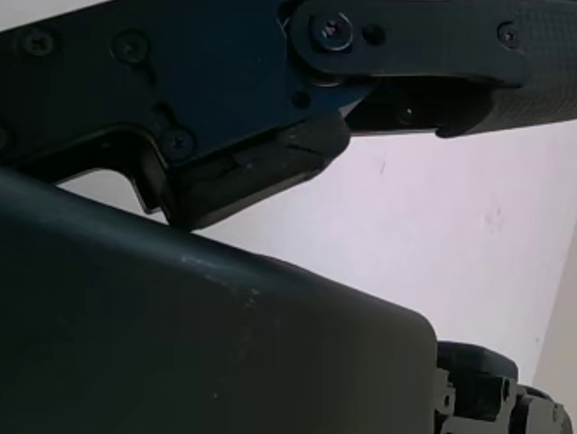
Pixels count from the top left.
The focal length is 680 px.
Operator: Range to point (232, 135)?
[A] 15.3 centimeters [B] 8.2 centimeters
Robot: B
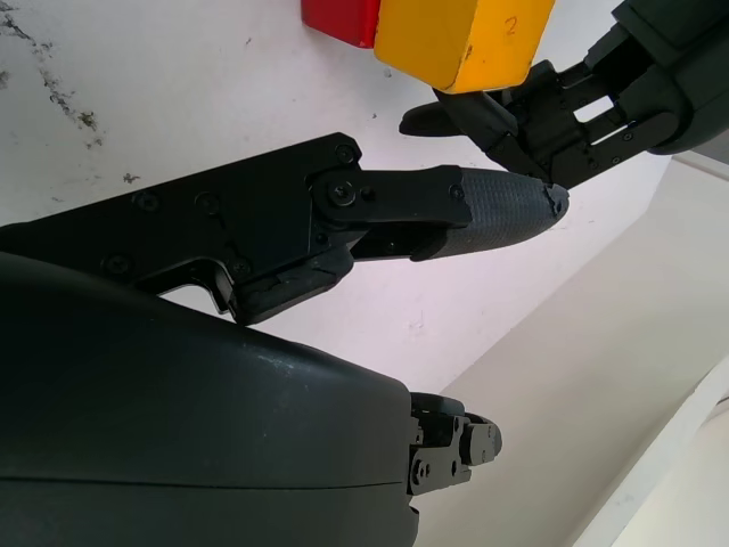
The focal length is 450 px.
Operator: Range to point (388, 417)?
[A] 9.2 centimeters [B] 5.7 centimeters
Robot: A
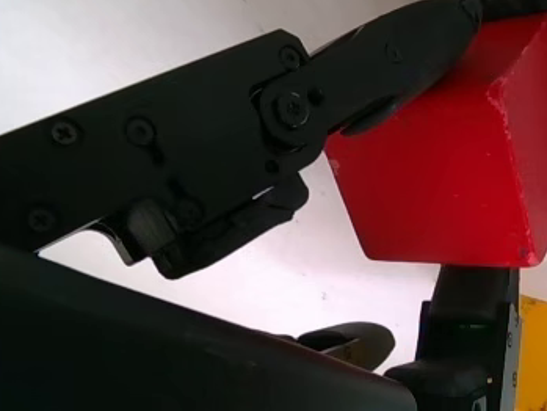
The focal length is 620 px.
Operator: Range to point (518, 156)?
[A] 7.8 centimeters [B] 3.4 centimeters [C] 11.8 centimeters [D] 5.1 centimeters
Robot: C
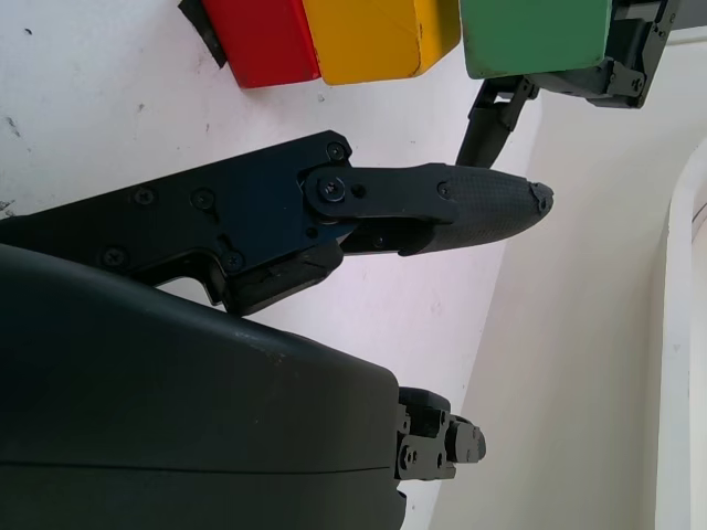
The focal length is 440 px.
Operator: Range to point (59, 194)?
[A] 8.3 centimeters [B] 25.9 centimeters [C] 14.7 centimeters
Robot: C
